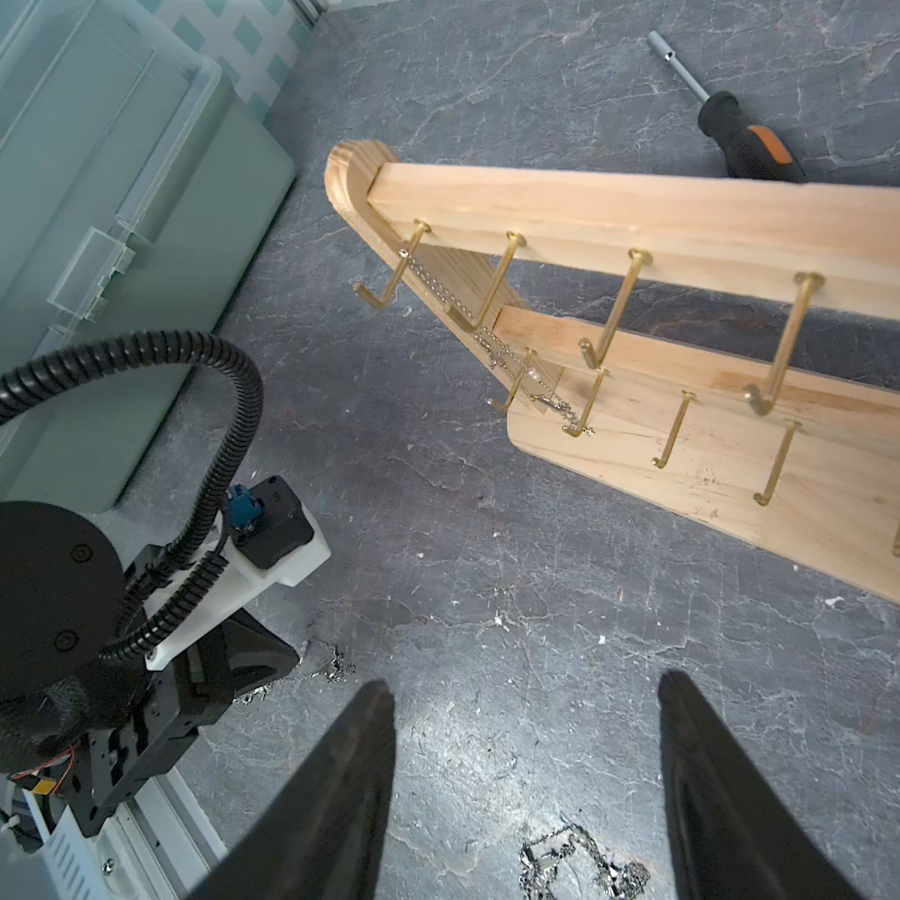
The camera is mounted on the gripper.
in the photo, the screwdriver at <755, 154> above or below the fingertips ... above
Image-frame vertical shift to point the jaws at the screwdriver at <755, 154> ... up
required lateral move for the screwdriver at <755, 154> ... right
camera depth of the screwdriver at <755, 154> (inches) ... 11.6
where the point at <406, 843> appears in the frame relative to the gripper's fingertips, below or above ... below
